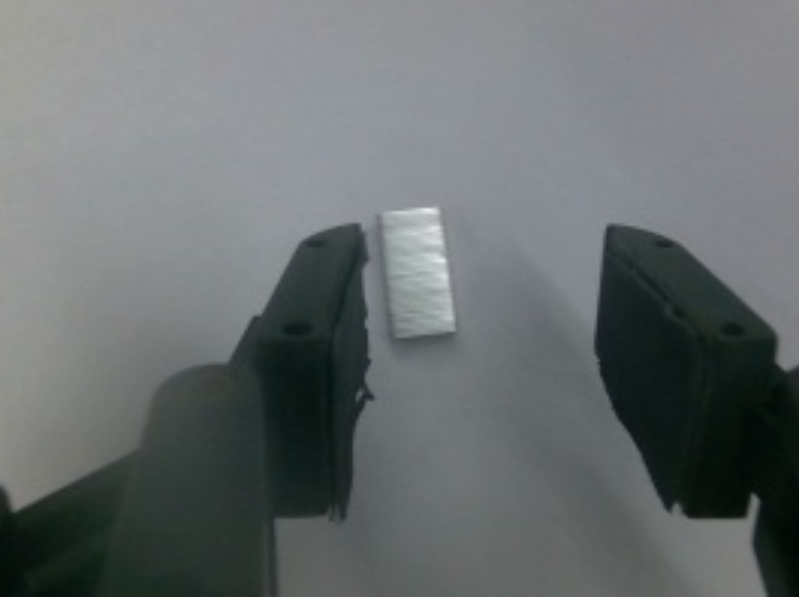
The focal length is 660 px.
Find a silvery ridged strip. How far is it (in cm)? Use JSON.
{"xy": [414, 239], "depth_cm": 12.9}
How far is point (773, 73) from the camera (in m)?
0.142
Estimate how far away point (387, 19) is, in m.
0.142
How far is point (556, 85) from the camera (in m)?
0.140
